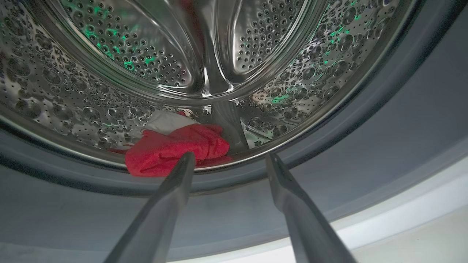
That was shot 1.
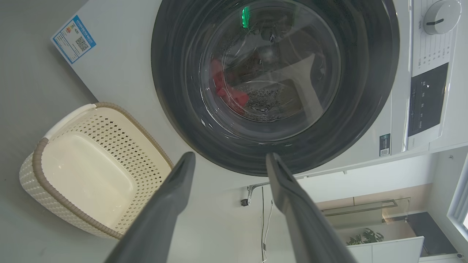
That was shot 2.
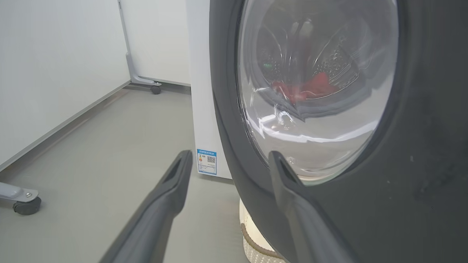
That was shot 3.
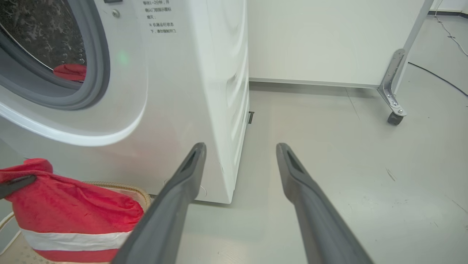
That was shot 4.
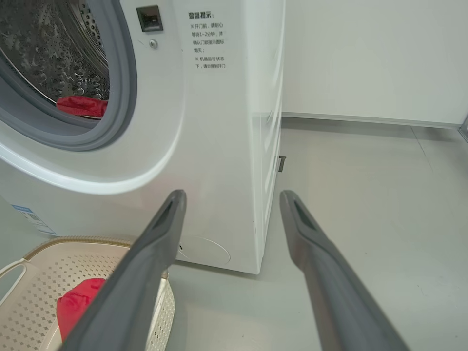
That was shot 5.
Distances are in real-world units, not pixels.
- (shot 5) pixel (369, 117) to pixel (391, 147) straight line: 11.6 centimeters
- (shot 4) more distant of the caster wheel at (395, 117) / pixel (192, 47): The caster wheel at (395, 117)
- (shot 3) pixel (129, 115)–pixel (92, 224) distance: 56.0 centimeters
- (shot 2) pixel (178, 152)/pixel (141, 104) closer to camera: Pixel (141, 104)
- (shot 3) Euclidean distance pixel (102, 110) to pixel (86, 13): 44.4 centimeters
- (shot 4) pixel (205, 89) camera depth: 22.2 centimeters
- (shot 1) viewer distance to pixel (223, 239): 13.6 centimeters
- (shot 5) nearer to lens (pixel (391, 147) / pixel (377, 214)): Pixel (377, 214)
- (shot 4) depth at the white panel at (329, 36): 63.7 centimeters
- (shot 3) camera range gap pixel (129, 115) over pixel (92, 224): 43.1 centimeters
